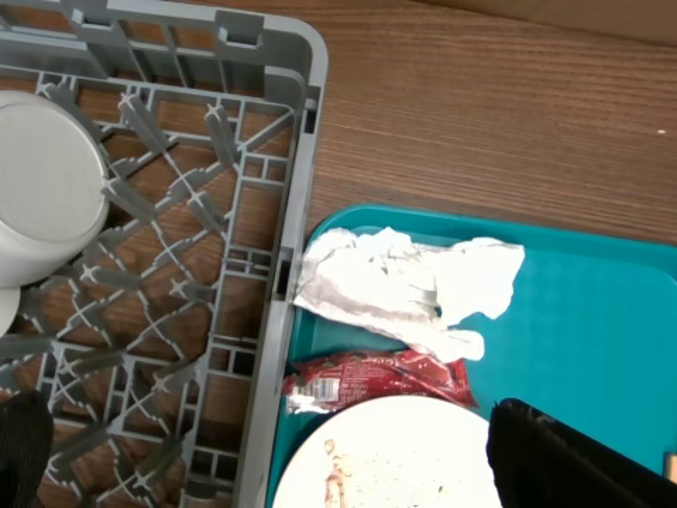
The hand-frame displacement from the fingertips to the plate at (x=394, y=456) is 8.5 centimetres to the right, 19.2 centimetres down and 15.2 centimetres forward.
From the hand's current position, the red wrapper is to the right.
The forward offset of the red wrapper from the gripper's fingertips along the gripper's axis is 17.6 centimetres.
